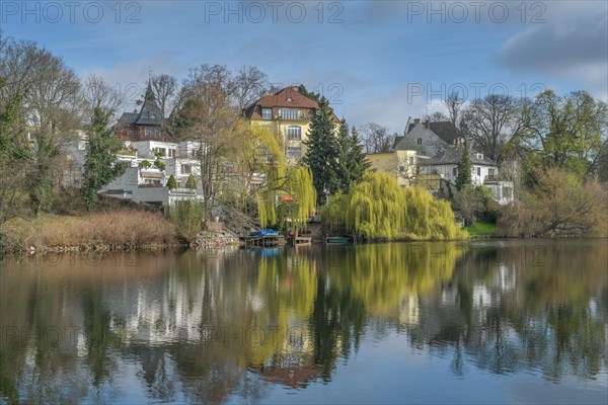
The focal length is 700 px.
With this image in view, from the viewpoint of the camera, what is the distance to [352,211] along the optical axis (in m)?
52.2

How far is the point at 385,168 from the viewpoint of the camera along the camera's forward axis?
7106 cm

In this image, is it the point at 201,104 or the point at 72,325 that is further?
the point at 201,104

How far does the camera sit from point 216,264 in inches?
1342

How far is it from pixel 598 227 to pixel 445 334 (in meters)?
47.1

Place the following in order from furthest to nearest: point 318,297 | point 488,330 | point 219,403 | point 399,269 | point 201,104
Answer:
point 201,104 → point 399,269 → point 318,297 → point 488,330 → point 219,403

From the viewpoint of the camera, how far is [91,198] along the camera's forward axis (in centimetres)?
4728

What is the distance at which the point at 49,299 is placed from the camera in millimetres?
21500

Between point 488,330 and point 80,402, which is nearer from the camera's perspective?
point 80,402

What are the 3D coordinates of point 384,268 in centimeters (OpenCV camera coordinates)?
(371, 305, 3203)

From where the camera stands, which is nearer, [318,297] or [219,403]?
[219,403]

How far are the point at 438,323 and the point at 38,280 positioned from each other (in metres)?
15.6

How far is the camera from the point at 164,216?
4841 centimetres

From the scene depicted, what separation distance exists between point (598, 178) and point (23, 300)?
56100mm

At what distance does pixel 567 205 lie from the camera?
5825 cm

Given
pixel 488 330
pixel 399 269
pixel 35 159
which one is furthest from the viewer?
pixel 35 159

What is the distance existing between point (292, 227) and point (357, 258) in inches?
624

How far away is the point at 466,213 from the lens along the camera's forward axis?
6303 cm

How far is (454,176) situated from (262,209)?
31.1 meters

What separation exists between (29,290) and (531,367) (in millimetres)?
16839

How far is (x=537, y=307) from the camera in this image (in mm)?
20641

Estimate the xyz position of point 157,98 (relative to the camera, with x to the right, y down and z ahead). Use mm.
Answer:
(-16012, -11358, 76125)

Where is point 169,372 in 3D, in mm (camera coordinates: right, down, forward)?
(-2528, 3196, 13109)
